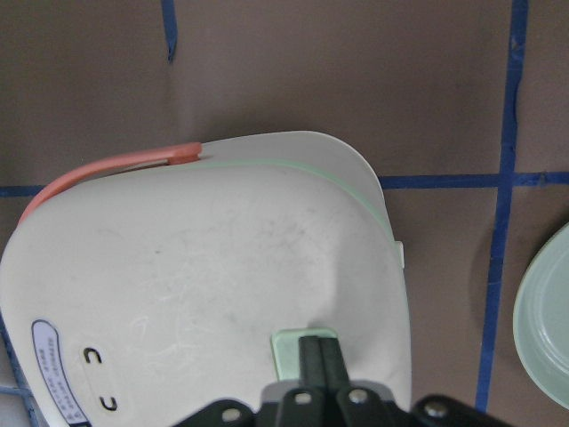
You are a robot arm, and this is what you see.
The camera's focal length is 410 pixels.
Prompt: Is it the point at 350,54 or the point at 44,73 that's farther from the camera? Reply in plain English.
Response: Between the point at 44,73 and the point at 350,54, the one that lies farther from the camera is the point at 44,73.

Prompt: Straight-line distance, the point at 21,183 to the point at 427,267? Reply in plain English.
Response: A string stretched from the point at 21,183 to the point at 427,267 would measure 0.365 metres.

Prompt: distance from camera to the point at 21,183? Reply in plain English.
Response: The depth of the point at 21,183 is 0.374 metres.

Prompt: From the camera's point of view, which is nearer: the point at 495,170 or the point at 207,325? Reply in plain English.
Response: Of the point at 495,170 and the point at 207,325, the camera is closer to the point at 207,325.

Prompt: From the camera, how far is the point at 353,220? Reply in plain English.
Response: The image puts the point at 353,220 at a depth of 0.151 metres.

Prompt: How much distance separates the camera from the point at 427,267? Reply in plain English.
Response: The point at 427,267 lies at roughly 0.331 metres from the camera.

